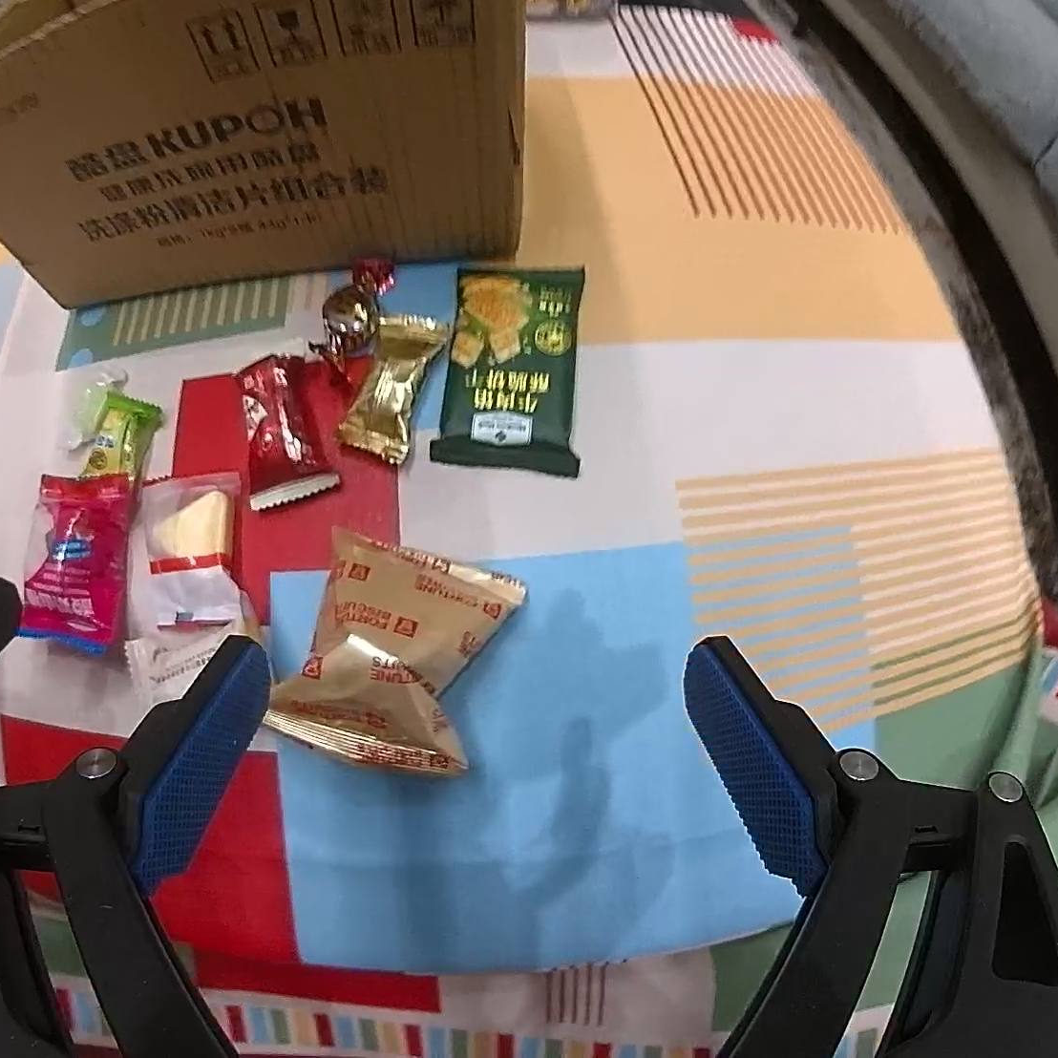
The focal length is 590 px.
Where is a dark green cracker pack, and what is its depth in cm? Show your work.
Position in the image: (518, 371)
Endpoints: (447, 369), (576, 373)
Size in the image = √((576 − 447)² + (373 − 369)²) = 129 px
Physical size ≈ 4.8 cm
Distance = focal length × physical size ÷ size in the image = 590 × 4.8 ÷ 129 = 22.0 cm
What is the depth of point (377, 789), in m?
0.183
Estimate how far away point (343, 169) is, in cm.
18.5
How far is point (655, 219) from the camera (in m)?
0.251
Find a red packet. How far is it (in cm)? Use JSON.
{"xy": [279, 429], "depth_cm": 20.5}
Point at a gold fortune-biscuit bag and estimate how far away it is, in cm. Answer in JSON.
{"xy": [393, 658], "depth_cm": 15.6}
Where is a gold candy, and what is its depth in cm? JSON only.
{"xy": [393, 400], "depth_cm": 21.8}
